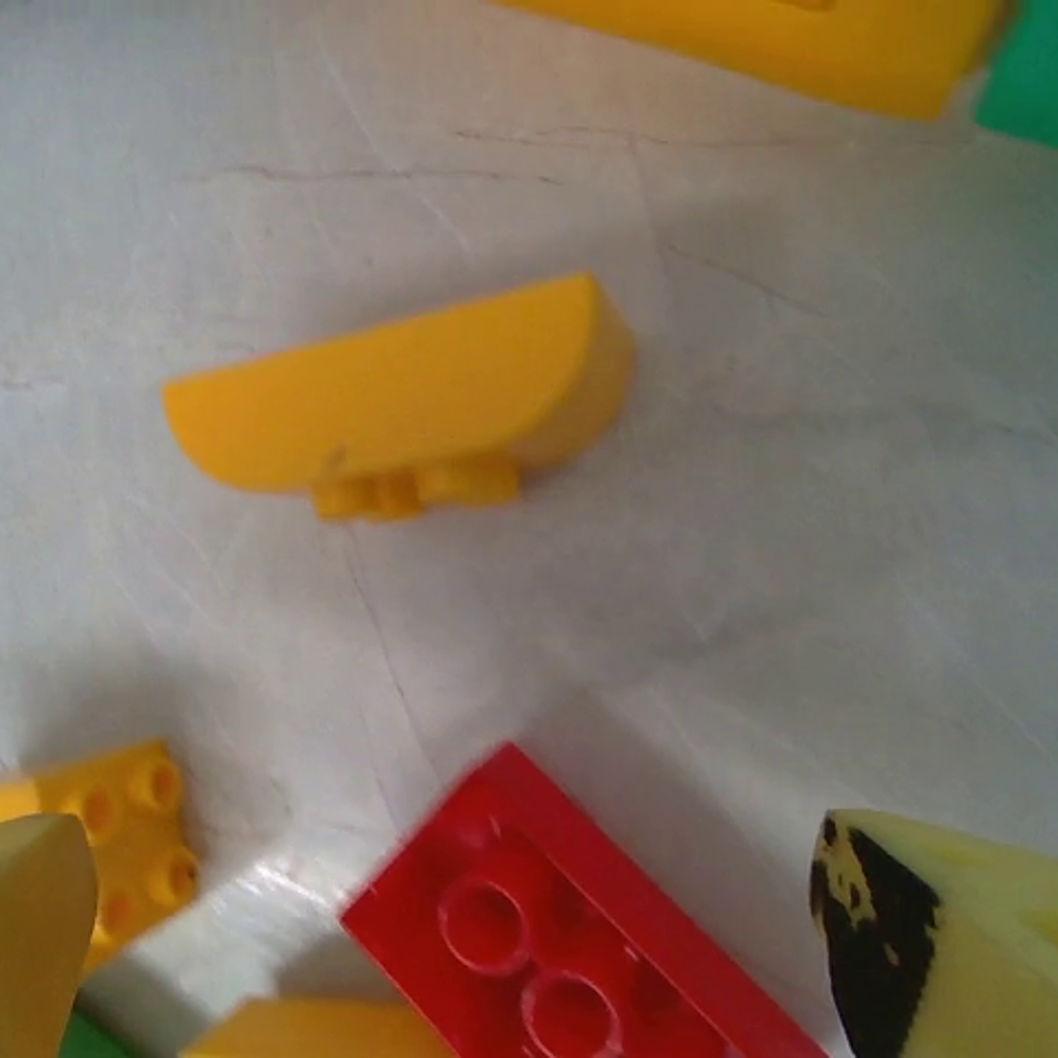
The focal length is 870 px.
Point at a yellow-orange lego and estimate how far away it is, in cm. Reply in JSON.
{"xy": [395, 419], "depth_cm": 11.2}
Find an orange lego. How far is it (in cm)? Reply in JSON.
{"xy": [884, 56], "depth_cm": 9.0}
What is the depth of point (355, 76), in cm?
15.0
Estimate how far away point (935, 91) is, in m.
0.091
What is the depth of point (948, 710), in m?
0.117
